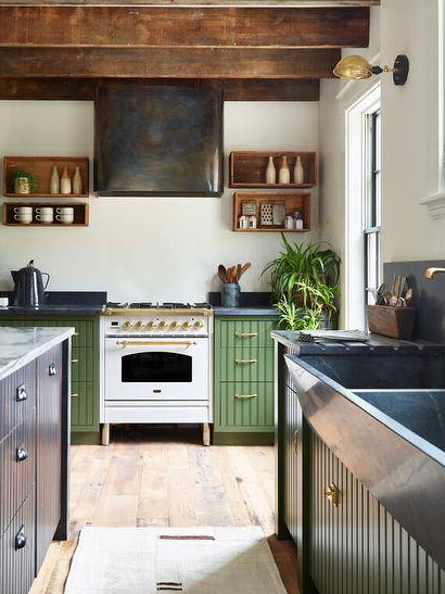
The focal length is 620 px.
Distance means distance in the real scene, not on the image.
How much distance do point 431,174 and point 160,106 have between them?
266 cm

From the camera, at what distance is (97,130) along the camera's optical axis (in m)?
4.70

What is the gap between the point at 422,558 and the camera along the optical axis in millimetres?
1177

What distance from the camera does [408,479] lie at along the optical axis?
1022 millimetres

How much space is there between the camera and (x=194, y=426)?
16.5 ft

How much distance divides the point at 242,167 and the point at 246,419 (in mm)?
2039

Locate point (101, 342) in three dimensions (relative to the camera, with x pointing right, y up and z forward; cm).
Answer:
(-88, -33, 446)

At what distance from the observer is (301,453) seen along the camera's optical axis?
2.33 m

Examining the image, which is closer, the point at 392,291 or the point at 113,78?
the point at 392,291

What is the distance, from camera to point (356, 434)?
133 centimetres

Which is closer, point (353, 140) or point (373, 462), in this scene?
point (373, 462)

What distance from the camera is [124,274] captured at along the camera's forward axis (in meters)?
5.09

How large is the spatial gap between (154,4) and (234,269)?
88.2 inches

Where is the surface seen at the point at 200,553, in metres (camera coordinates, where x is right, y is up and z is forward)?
(-0.10, -1.09, 2.63)

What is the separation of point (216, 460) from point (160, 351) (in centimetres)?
89

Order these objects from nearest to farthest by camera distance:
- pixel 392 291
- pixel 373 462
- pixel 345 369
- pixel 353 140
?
pixel 373 462
pixel 345 369
pixel 392 291
pixel 353 140

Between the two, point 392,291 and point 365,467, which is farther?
point 392,291

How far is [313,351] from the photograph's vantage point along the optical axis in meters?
2.24

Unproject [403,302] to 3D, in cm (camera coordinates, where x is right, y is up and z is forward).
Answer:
(77, -2, 268)

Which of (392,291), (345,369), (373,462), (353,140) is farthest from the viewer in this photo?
(353,140)

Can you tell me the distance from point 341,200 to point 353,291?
2.15 ft

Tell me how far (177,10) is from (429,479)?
3.50m

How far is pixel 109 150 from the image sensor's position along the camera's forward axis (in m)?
4.63
